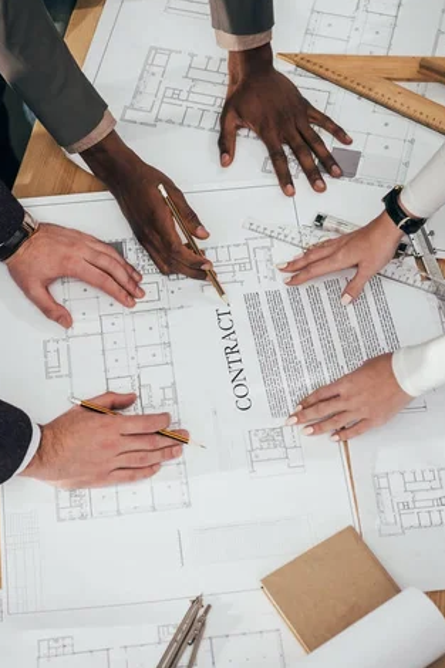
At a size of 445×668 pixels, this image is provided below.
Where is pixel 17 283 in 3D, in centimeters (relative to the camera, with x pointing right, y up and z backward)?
(-33, 8, -141)

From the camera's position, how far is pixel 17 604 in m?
1.21

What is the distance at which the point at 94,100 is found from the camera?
145cm

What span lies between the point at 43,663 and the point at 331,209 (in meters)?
0.83

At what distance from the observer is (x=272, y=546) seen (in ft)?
4.10

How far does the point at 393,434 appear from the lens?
1.33m

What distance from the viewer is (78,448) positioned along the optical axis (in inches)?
50.5

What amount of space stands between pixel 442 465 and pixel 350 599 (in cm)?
24

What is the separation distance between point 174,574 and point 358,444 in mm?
331

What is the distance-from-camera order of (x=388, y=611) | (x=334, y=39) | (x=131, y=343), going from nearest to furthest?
(x=388, y=611) < (x=131, y=343) < (x=334, y=39)

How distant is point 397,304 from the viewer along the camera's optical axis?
1418 millimetres

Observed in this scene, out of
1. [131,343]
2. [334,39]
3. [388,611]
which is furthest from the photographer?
[334,39]

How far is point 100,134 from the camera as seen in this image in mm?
1467

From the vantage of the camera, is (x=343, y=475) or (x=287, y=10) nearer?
(x=343, y=475)

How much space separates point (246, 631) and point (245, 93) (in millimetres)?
901

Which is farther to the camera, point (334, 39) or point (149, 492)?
point (334, 39)

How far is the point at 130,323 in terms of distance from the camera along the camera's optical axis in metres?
1.39

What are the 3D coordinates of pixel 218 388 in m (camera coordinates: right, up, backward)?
(-0.01, -0.08, -1.34)

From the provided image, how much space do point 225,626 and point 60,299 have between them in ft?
1.84

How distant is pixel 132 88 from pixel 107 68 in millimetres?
65

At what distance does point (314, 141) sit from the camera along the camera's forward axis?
5.01ft

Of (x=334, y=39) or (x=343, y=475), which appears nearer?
(x=343, y=475)

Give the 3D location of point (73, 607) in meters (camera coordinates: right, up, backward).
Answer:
(-0.20, -0.37, -1.21)
